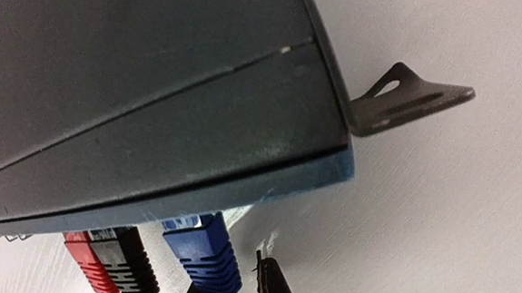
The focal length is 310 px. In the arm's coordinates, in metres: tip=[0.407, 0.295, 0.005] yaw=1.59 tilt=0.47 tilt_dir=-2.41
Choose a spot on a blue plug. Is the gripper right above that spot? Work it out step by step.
Blue plug: pixel (202, 257)
Where the gripper would land: (243, 263)
Error right in the picture ≈ 0.000 m
Error up in the picture ≈ 0.021 m
Picture right, in the arm's axes = (cos(yaw), sin(yaw)) = (cos(1.59), sin(1.59)) = (-0.019, 1.000)
Picture up, in the arm's axes = (-sin(yaw), cos(yaw)) = (-1.000, -0.019)
Move = error right × picture right + error up × picture up = 0.000 × (-0.019, 1.000) + 0.021 × (-1.000, -0.019) = (-0.021, 0.000) m
New position = tip + move = (0.407, 0.295) + (-0.021, 0.000) = (0.386, 0.295) m
Length of the move = √((-0.021)² + 0.000²) = 0.021 m
Lined up (within 0.02 m)? 0.021 ≥ 0.02, so no
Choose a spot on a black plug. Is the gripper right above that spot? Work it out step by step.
Black plug: pixel (132, 259)
Where the gripper would land: (243, 263)
Error right in the picture ≈ -0.024 m
Error up in the picture ≈ 0.013 m
Picture right, in the arm's axes = (cos(yaw), sin(yaw)) = (cos(1.59), sin(1.59)) = (-0.019, 1.000)
Picture up, in the arm's axes = (-sin(yaw), cos(yaw)) = (-1.000, -0.019)
Move = error right × picture right + error up × picture up = -0.024 × (-0.019, 1.000) + 0.013 × (-1.000, -0.019) = (-0.013, -0.024) m
New position = tip + move = (0.407, 0.295) + (-0.013, -0.024) = (0.394, 0.271) m
Length of the move = √((-0.013)² + (-0.024)²) = 0.027 m
Lined up (within 0.02 m)? 0.027 ≥ 0.02, so no
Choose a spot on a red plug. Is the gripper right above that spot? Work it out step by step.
Red plug: pixel (91, 257)
Where the gripper would land: (243, 263)
Error right in the picture ≈ -0.039 m
Error up in the picture ≈ 0.011 m
Picture right, in the arm's axes = (cos(yaw), sin(yaw)) = (cos(1.59), sin(1.59)) = (-0.019, 1.000)
Picture up, in the arm's axes = (-sin(yaw), cos(yaw)) = (-1.000, -0.019)
Move = error right × picture right + error up × picture up = -0.039 × (-0.019, 1.000) + 0.011 × (-1.000, -0.019) = (-0.010, -0.039) m
New position = tip + move = (0.407, 0.295) + (-0.010, -0.039) = (0.397, 0.256) m
Length of the move = √((-0.010)² + (-0.039)²) = 0.040 m
Lined up (within 0.02 m)? 0.040 ≥ 0.02, so no
